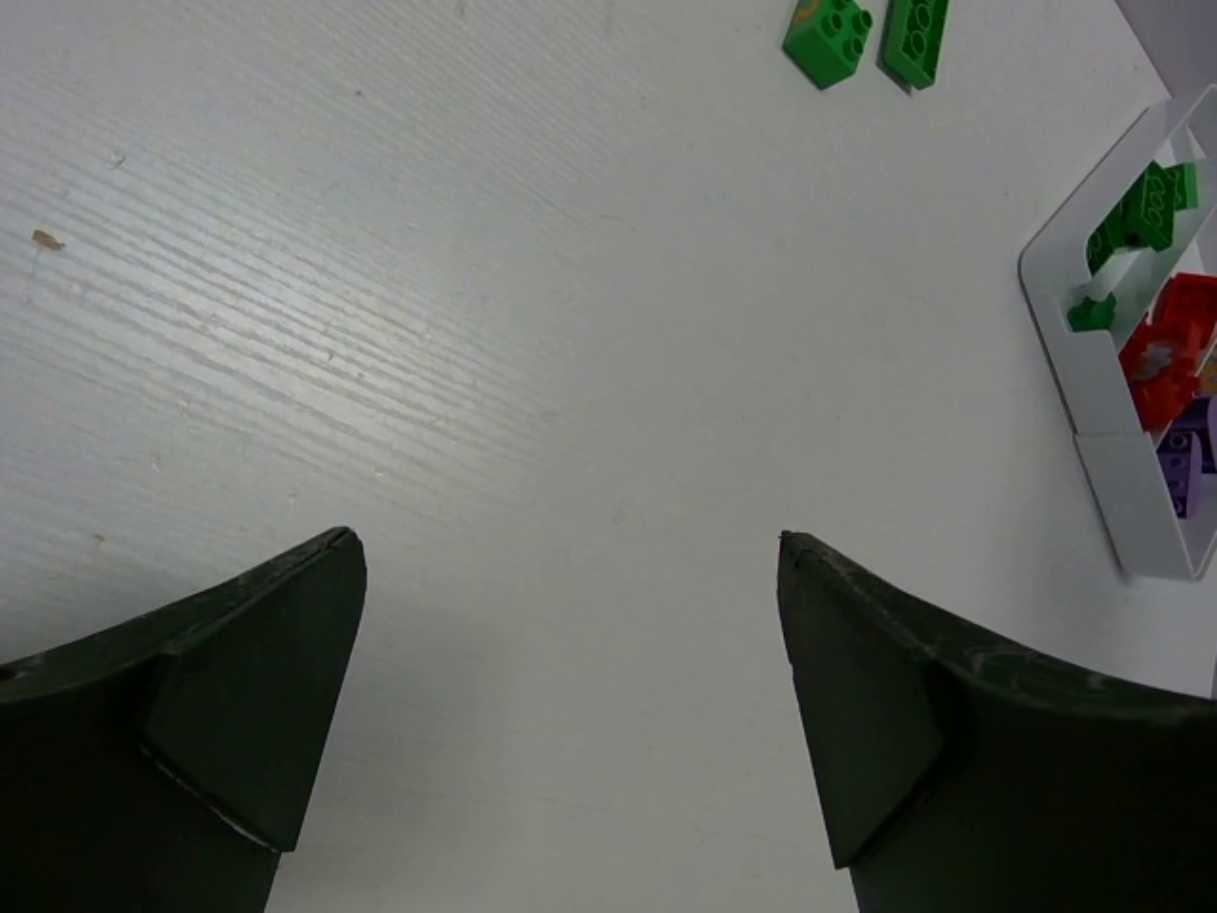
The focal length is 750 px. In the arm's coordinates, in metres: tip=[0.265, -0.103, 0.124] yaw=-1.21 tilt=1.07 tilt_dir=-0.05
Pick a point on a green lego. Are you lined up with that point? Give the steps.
Green lego: pixel (826, 38)
Going straight down, the gripper lands at: (375, 529)
Offset right in the image ≈ 0.189 m
Offset up in the image ≈ 0.216 m
Image right, in the arm's axes = (cos(yaw), sin(yaw)) = (cos(-1.21), sin(-1.21)) = (0.353, -0.936)
Image up, in the arm's axes = (-sin(yaw), cos(yaw)) = (0.936, 0.353)
Move = offset right * image right + offset up * image up = 0.189 * (0.353, -0.936) + 0.216 * (0.936, 0.353) = (0.269, -0.101) m
Goal = tip + move = (0.265, -0.103) + (0.269, -0.101) = (0.534, -0.204) m
Distance to move = sqrt(0.269^2 + (-0.101)^2) = 0.287 m
Lined up (within 0.02 m)? 0.287 >= 0.02, so no
